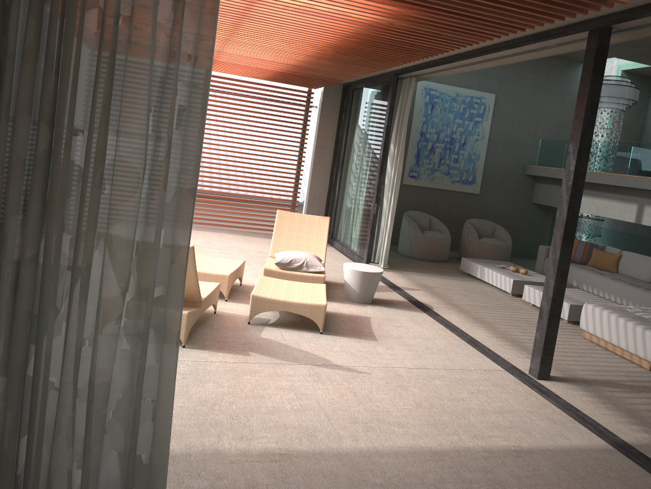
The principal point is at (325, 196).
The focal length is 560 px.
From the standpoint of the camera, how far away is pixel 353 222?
30.1ft

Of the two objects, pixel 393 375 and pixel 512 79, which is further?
pixel 512 79

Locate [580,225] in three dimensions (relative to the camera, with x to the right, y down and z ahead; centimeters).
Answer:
(510, 57, 1123)

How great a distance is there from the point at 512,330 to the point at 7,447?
5.38m

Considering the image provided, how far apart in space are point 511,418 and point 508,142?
8561mm

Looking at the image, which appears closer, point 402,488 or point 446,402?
point 402,488

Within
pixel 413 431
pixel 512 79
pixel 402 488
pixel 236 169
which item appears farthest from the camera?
pixel 236 169

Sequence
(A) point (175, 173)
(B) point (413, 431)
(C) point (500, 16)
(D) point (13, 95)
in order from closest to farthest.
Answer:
(D) point (13, 95) → (A) point (175, 173) → (B) point (413, 431) → (C) point (500, 16)

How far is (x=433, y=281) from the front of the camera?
8166mm

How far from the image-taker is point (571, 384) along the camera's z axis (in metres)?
4.71

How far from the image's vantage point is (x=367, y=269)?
6445 millimetres

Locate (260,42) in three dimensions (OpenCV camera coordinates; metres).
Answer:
(-0.74, -1.76, 6.41)

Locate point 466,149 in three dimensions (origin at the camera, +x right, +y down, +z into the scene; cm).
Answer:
(287, -97, 1139)

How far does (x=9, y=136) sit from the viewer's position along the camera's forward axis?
5.70ft

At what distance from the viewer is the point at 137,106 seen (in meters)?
1.76

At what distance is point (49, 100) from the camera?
1735 mm

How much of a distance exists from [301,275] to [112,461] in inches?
167

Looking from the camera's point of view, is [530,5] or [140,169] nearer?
[140,169]

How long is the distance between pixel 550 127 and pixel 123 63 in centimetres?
1145

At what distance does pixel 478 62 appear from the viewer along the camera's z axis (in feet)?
21.9

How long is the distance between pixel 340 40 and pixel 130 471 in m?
4.55

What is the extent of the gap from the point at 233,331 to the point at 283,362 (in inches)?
28.8

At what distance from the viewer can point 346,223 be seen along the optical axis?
9545 mm
